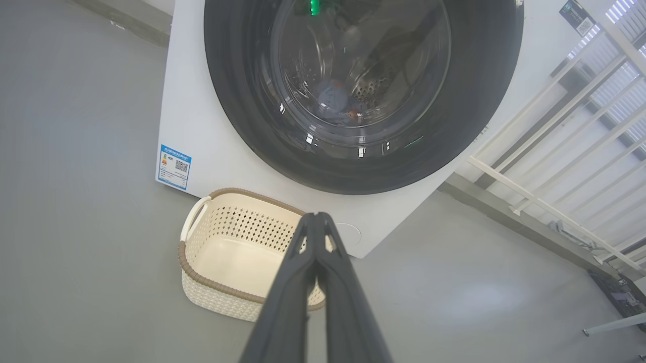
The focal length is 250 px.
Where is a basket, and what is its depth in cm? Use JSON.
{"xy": [234, 241], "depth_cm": 56.9}
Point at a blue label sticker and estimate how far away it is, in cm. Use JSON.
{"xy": [173, 160], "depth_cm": 52.6}
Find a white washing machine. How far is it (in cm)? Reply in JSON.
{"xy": [268, 109], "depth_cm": 42.7}
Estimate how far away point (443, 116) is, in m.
0.416
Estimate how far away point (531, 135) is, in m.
1.280
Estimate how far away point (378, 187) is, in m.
0.480
